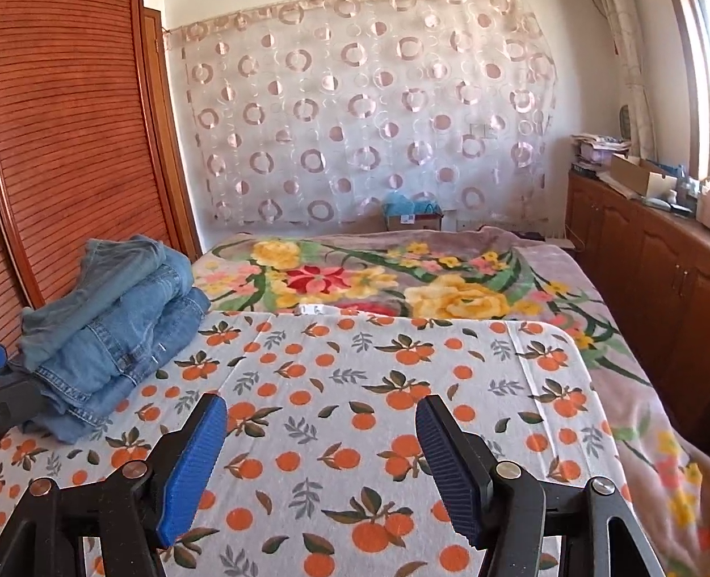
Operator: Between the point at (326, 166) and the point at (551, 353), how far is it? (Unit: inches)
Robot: Best guess: 74.4 inches.
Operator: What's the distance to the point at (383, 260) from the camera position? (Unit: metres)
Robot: 1.268 metres.
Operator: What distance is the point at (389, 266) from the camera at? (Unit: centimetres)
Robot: Around 123.4 centimetres.
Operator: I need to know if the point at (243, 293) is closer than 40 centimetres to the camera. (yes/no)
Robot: No
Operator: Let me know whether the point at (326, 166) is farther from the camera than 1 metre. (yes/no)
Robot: Yes
